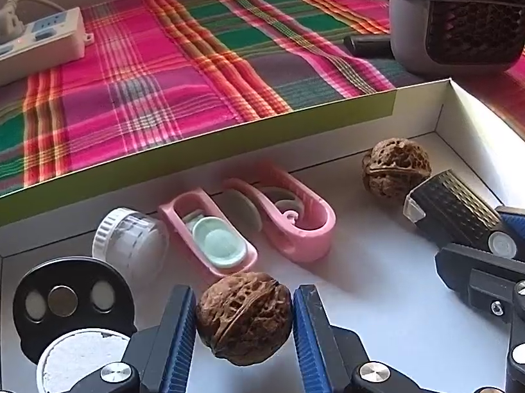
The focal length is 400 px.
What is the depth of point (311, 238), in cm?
14.1
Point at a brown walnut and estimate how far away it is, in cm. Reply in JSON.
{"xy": [245, 315], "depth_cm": 10.7}
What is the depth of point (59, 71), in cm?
28.2
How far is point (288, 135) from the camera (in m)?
0.170
